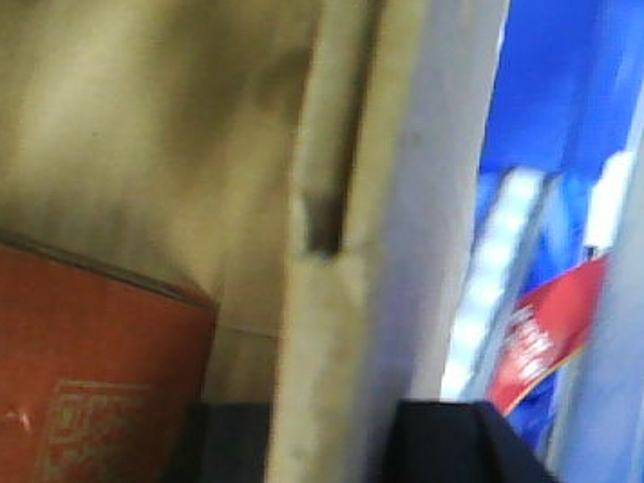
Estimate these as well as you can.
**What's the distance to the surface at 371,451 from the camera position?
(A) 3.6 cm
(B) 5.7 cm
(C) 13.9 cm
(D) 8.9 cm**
D

